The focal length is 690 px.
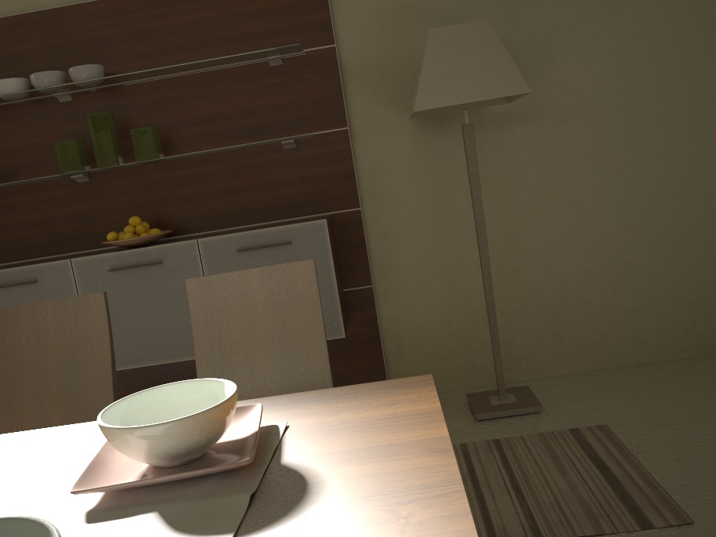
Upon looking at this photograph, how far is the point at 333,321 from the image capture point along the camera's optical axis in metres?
3.28

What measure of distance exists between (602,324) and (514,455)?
1136 millimetres

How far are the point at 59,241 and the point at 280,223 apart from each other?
1188 millimetres

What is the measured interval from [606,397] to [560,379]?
1.21 ft

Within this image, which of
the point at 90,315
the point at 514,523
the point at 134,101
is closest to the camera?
the point at 90,315

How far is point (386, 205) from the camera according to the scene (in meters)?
3.58

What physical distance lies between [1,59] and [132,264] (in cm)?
128

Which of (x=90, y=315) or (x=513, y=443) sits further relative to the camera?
(x=513, y=443)

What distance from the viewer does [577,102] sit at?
3487 mm

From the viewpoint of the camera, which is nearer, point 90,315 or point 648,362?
point 90,315

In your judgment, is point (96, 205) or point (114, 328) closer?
point (114, 328)

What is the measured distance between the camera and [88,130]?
3519 mm

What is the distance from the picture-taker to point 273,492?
1.01m

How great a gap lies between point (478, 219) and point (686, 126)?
3.93 feet

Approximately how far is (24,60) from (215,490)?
3158 mm

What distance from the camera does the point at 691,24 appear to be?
3425 millimetres

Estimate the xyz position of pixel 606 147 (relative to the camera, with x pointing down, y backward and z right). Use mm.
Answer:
(-604, -3514, 1246)

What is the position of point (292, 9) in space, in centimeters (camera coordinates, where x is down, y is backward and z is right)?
(-127, -341, -32)

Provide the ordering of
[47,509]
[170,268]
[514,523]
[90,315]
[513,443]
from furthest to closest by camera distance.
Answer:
1. [170,268]
2. [513,443]
3. [514,523]
4. [90,315]
5. [47,509]

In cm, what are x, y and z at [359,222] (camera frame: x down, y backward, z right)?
(-24, -355, 1)

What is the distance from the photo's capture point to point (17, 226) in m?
3.60

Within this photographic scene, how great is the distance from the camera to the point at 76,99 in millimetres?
3498

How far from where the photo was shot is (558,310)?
3.64 m
